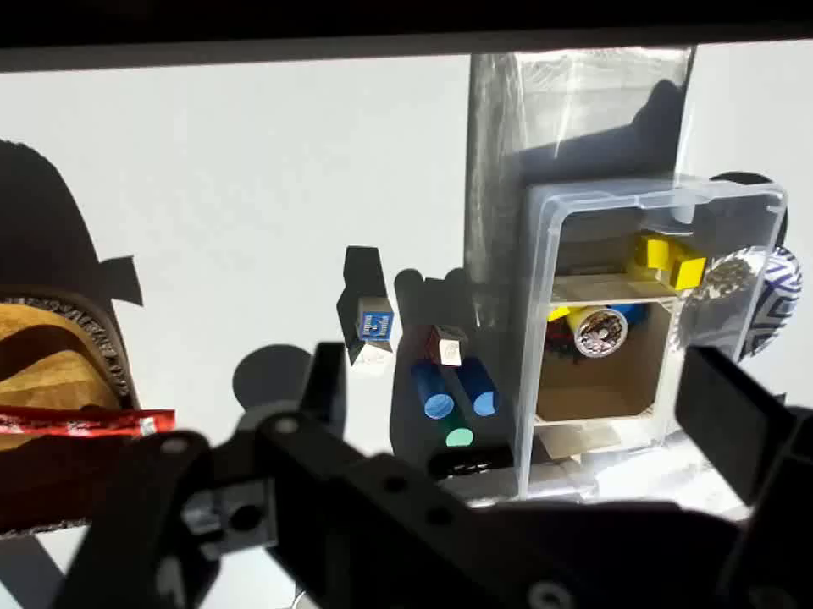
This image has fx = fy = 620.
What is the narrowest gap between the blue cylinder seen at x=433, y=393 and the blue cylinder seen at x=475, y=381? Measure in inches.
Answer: 0.7 in
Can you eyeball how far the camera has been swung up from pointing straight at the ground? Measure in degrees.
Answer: 32°
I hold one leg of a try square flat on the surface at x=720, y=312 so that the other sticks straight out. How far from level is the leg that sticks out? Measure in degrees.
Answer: 60°
